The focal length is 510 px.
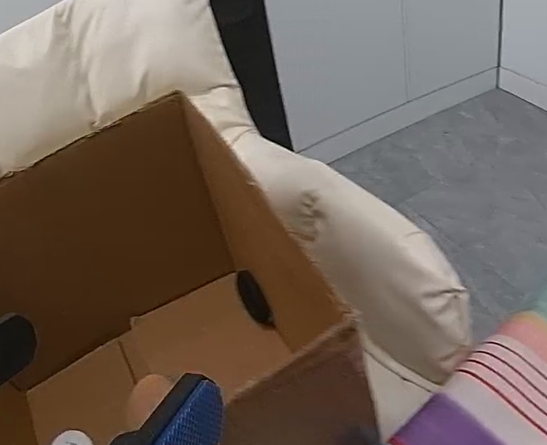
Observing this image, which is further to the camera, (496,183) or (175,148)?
(496,183)

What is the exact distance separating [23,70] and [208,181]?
293mm

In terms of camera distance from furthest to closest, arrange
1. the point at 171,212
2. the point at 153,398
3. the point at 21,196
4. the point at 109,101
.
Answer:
1. the point at 109,101
2. the point at 171,212
3. the point at 153,398
4. the point at 21,196

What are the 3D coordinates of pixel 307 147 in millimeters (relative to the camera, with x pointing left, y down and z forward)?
(-87, -198, 1346)

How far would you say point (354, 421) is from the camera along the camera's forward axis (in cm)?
28.9

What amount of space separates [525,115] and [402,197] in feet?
1.72

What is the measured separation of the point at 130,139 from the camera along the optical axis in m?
0.42

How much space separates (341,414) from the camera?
0.27 metres

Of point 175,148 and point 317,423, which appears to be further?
point 175,148

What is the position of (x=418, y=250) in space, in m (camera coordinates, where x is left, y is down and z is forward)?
(-0.112, 0.021, 0.383)

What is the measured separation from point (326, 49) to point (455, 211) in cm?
50.7

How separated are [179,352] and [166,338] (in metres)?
0.02

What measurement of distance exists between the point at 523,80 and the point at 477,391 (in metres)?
1.36

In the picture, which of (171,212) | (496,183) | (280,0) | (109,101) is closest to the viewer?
(171,212)

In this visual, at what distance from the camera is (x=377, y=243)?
404 millimetres

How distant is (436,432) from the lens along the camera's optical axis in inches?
12.96

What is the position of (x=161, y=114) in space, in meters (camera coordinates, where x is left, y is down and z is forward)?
(0.097, -0.088, 0.417)

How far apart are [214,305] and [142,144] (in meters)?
0.18

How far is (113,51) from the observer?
0.56 meters

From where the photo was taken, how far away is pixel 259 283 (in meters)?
0.47

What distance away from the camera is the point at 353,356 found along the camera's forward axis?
24.1 centimetres

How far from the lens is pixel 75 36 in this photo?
0.56 metres

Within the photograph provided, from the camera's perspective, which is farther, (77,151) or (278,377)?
(77,151)
